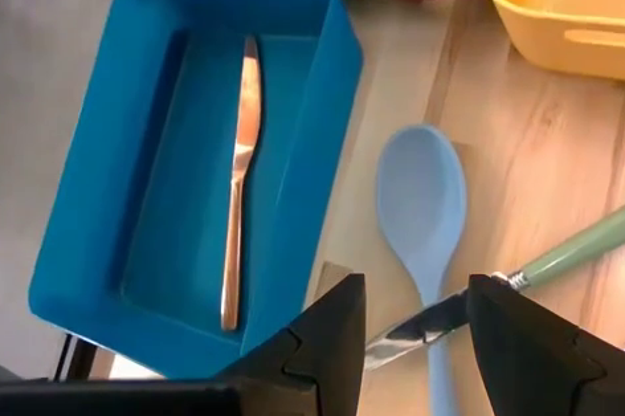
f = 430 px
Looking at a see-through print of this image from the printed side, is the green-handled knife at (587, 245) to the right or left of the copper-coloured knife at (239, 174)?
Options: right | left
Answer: right
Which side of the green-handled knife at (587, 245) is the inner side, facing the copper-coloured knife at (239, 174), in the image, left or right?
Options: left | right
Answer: left
